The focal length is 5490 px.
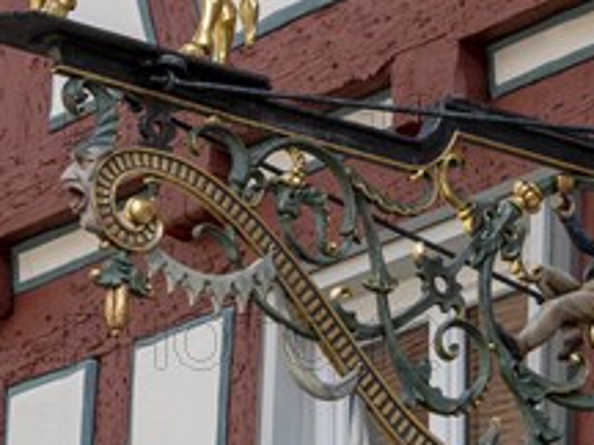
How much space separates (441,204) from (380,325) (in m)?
1.32

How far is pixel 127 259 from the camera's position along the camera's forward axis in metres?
10.7

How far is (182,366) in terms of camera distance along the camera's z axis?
43.4 feet

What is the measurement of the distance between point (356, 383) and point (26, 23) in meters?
1.00

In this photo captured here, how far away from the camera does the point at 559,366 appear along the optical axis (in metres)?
12.1

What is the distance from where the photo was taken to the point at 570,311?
11302mm

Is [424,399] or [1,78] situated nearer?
[424,399]

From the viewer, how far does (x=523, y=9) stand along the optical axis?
1231cm

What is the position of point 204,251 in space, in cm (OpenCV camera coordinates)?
(-22, 7, 1324)

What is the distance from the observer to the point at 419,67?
12575mm

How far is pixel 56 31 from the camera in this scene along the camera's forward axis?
10.7 meters

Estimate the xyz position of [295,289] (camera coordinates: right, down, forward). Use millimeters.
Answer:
(-3, 135, 10970)

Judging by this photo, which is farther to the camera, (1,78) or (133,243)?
(1,78)

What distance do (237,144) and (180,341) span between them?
7.93 ft

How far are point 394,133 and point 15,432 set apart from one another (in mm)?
2475

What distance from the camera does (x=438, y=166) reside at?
1113cm

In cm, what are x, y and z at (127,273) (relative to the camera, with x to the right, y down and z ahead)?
(-33, 10, 1066)

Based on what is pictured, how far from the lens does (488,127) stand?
1120cm

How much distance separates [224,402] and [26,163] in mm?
1109

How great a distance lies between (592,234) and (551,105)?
1.28ft
